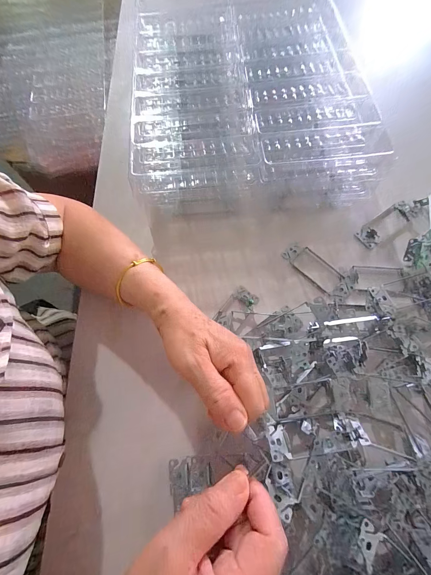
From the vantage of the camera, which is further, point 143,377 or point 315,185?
point 315,185

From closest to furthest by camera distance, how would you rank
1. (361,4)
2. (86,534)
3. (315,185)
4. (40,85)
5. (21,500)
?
(21,500)
(86,534)
(315,185)
(40,85)
(361,4)

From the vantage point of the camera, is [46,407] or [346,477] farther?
[346,477]

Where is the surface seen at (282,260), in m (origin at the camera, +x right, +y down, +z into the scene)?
(0.101, -0.041, 0.384)

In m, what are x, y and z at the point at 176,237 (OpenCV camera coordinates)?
(-0.062, -0.079, 0.397)

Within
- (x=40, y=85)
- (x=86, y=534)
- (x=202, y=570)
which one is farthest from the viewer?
(x=40, y=85)

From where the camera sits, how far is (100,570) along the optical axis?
0.835 ft

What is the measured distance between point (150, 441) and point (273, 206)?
364 millimetres

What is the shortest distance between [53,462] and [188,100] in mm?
512

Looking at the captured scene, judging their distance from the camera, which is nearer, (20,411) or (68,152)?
(20,411)

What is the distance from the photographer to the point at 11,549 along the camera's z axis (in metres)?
0.19

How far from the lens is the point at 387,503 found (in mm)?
263

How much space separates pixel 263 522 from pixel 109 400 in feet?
0.73

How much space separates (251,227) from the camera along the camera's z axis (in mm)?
403

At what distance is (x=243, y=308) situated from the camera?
1.164 ft

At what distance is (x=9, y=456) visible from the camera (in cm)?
19.6

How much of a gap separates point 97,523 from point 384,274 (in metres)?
0.46

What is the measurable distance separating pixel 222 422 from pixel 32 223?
26.3cm

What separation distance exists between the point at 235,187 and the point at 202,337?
24.1 cm

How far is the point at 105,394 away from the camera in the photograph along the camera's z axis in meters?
0.32

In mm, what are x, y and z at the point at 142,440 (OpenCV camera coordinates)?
(-87, 181, 302)

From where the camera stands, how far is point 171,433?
30.2 centimetres

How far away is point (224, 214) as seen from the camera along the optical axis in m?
0.41
